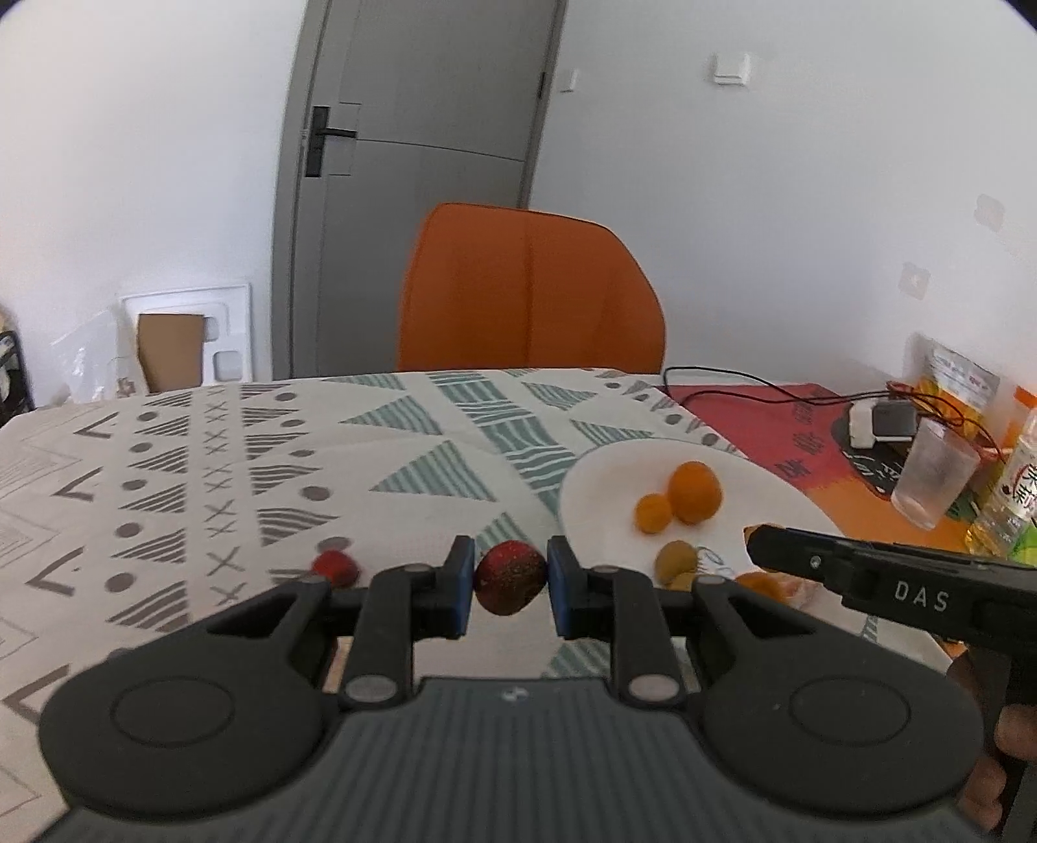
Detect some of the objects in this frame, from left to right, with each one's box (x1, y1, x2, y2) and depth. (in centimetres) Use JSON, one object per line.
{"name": "brown cardboard piece", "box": [137, 313, 204, 392], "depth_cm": 121.9}
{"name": "gray door", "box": [290, 0, 557, 376], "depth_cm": 127.7}
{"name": "orange chair", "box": [398, 204, 665, 373], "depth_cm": 69.2}
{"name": "white plate", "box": [560, 439, 842, 578], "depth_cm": 29.1}
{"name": "orange fruit", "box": [635, 493, 673, 534], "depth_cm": 28.7}
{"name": "brown round fruit", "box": [654, 540, 698, 586], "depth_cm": 24.9}
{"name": "brown round fruit", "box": [667, 572, 698, 591], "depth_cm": 23.3}
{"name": "orange fruit", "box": [668, 462, 723, 525], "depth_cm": 29.7}
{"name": "white power adapter", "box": [849, 398, 918, 449], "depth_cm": 50.1}

